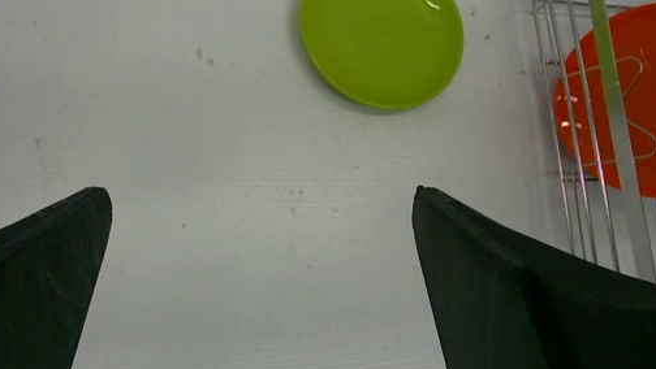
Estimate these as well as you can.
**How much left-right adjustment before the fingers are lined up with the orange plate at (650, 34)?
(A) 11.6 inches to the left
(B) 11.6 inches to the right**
(B)

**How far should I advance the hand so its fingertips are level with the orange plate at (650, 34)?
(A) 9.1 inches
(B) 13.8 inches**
(A)

